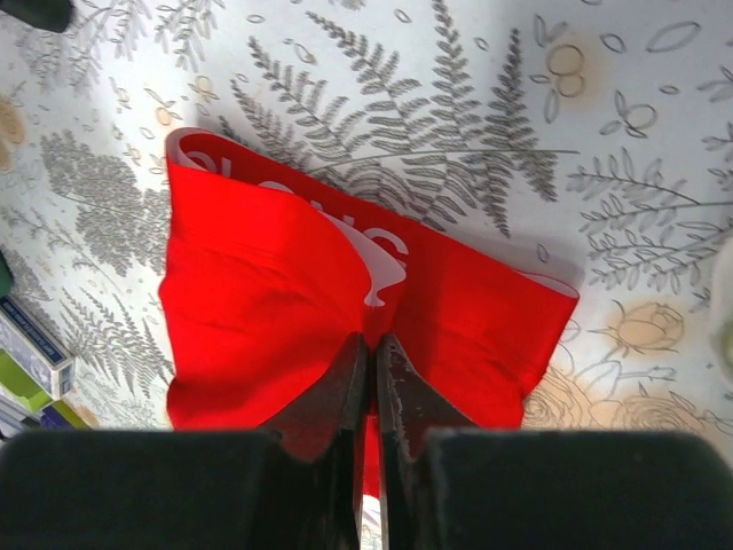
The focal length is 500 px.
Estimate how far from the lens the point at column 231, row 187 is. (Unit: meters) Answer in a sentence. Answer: The picture puts the point at column 231, row 187 at a depth of 0.18m.
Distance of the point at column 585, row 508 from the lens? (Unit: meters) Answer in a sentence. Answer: In camera coordinates, the point at column 585, row 508 has a depth of 0.03m.
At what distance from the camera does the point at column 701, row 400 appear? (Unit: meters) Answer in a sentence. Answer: Measured from the camera, the point at column 701, row 400 is 0.15m away.
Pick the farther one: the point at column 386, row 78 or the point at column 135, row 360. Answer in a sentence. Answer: Between the point at column 135, row 360 and the point at column 386, row 78, the one that lies farther from the camera is the point at column 135, row 360.
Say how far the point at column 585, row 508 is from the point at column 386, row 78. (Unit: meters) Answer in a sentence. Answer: Measured in 3D, the distance from the point at column 585, row 508 to the point at column 386, row 78 is 0.15m.
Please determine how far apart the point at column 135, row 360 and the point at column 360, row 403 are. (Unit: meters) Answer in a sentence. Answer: Taking depth into account, the point at column 135, row 360 and the point at column 360, row 403 are 0.32m apart.
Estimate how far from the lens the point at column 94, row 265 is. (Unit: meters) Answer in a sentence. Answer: Along the camera's viewing axis, the point at column 94, row 265 is 0.33m out.
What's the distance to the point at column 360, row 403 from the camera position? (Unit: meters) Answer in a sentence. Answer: The camera is separated from the point at column 360, row 403 by 0.10m.
